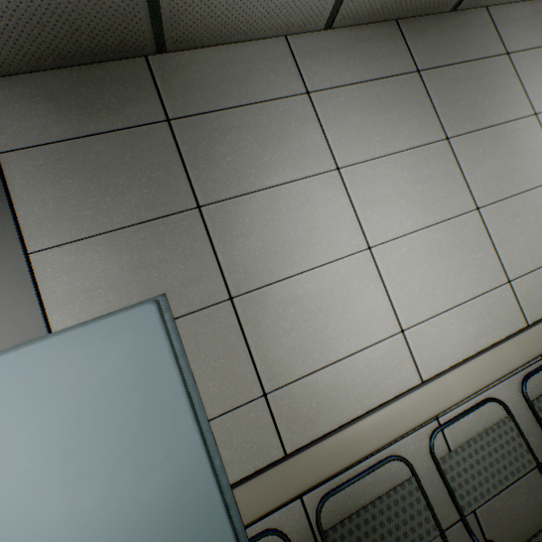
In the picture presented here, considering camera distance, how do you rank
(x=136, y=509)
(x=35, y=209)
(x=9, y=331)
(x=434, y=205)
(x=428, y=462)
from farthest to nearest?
(x=434, y=205)
(x=428, y=462)
(x=35, y=209)
(x=9, y=331)
(x=136, y=509)

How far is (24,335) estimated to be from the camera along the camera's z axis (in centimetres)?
136

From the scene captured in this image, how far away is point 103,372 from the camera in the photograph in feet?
4.10

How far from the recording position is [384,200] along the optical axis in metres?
1.82

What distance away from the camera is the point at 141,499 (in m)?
1.22

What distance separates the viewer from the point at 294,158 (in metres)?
1.74

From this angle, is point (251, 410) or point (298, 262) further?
point (298, 262)

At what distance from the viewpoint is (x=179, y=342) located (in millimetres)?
1349

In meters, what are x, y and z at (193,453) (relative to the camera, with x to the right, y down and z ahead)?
(-0.30, 0.69, 1.26)

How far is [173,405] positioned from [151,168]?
1099 millimetres

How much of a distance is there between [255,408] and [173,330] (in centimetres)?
56

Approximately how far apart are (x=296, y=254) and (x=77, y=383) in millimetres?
1090

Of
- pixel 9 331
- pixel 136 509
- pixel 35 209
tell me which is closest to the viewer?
pixel 136 509

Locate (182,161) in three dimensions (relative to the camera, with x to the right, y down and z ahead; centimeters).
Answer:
(-45, -56, 161)

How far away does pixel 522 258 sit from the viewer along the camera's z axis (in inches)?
77.4

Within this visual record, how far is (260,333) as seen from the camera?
1584mm

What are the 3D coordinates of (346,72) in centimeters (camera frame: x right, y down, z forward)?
(47, -122, 188)

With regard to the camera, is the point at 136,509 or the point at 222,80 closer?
the point at 136,509

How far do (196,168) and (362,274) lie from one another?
3.45 feet

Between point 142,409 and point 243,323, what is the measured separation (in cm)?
55

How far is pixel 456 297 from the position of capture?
183 cm

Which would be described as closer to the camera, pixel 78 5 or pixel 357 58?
pixel 78 5

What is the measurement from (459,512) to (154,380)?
5.14 feet
